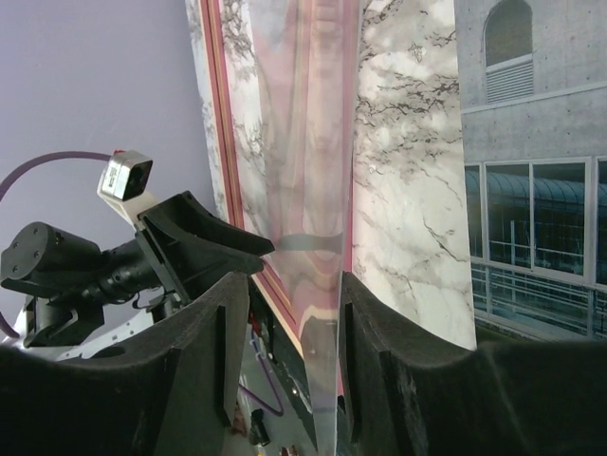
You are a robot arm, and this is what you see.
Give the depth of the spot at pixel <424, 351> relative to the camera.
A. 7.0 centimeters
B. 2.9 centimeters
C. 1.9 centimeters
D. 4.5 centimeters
A
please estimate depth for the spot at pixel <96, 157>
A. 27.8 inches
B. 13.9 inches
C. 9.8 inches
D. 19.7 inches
A
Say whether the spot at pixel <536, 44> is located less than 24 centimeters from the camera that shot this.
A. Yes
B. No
A
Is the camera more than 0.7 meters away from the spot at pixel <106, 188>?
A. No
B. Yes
A
